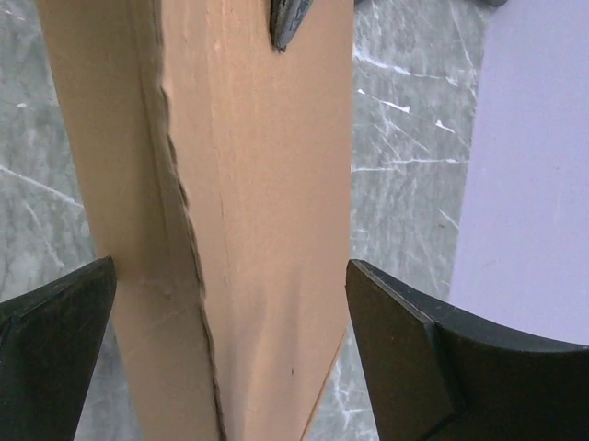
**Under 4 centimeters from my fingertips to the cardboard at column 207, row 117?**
no

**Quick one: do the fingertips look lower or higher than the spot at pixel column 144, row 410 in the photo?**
higher

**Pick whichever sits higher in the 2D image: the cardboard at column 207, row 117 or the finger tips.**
the cardboard at column 207, row 117

